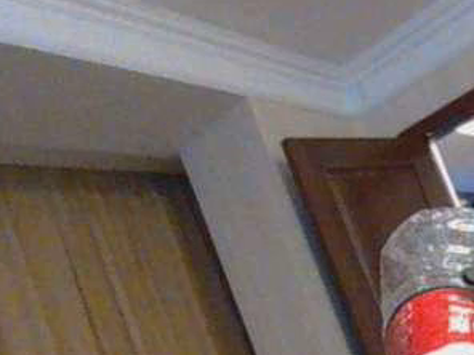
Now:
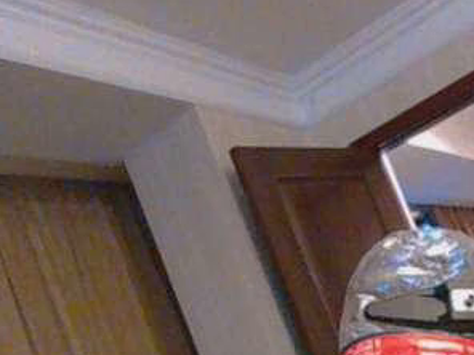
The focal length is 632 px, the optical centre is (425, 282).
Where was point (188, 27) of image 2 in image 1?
[241, 20]
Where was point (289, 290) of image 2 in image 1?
[339, 280]
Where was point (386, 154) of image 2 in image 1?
[435, 143]
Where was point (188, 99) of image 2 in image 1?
[241, 92]
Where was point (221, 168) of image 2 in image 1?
[274, 159]
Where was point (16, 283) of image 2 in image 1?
[79, 273]
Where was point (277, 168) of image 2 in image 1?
[328, 159]
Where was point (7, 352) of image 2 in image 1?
[71, 339]
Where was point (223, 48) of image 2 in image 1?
[274, 40]
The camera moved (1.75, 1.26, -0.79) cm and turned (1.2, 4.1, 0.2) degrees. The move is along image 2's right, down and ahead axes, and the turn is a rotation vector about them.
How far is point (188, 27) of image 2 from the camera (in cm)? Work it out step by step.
Same point in image 1: (241, 20)
Lens distortion: small
Without the rotation = (241, 20) rotated by (-1.2, -4.1, -0.2) degrees = (192, 30)
Shift in x = 192 − 188 = 4 px, too small to triangulate
Estimated depth ≈ 220.3 cm
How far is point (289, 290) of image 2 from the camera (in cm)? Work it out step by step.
Same point in image 1: (339, 280)
Lens distortion: small
Without the rotation = (339, 280) rotated by (-1.2, -4.1, -0.2) degrees = (292, 294)
Shift in y = 294 − 290 = 4 px, too small to triangulate
Estimated depth ≈ 212.6 cm
